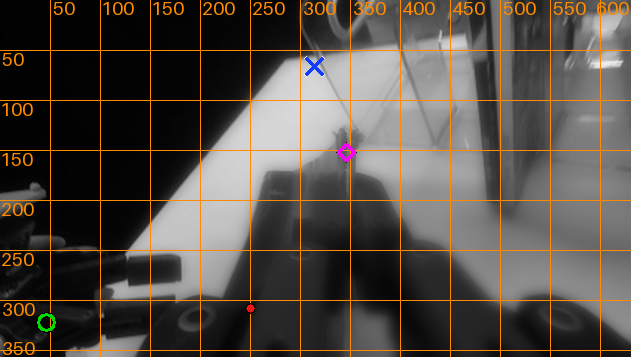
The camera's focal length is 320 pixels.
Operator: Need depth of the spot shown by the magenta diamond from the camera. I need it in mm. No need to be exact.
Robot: About 108 millimetres.
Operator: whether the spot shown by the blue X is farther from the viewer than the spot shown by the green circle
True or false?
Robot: True
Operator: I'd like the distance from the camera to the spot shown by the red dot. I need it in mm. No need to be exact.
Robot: Somewhere near 64 millimetres.
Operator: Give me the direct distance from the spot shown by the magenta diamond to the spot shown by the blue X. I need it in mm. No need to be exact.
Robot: It comes to 438 millimetres.
